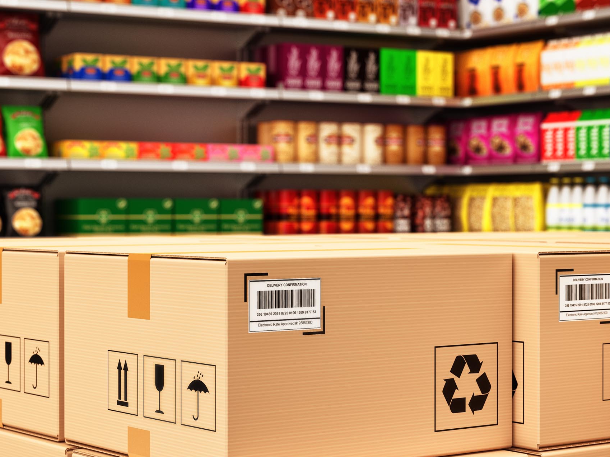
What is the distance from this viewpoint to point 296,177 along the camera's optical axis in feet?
18.0

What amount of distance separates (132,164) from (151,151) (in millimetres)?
121

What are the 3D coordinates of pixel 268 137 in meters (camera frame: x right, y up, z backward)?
(-0.19, 0.46, -5.00)

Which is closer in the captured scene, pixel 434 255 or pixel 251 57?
pixel 434 255

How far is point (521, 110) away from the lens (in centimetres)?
563

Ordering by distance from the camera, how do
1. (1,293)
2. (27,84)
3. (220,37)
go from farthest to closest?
(220,37)
(27,84)
(1,293)

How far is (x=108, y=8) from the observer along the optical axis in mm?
4503

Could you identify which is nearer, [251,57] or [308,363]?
[308,363]

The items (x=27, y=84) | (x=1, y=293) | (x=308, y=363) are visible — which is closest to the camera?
(x=308, y=363)

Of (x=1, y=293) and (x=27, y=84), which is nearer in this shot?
(x=1, y=293)

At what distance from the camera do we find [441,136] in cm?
548

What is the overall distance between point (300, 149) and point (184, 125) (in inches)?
24.9

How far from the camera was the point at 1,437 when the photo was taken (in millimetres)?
1390

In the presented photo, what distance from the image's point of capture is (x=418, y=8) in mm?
5368

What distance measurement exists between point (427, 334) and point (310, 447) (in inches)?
7.9

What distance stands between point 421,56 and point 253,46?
91cm

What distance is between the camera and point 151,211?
15.0 ft

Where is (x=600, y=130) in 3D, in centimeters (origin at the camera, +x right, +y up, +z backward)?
(143, 47, -472)

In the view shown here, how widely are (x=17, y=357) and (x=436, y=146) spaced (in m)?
4.29

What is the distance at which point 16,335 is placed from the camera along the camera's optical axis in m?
1.40

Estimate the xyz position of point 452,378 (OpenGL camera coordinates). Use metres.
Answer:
(0.18, -0.18, -1.18)

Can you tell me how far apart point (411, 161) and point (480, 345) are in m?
4.23

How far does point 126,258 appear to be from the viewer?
3.91ft
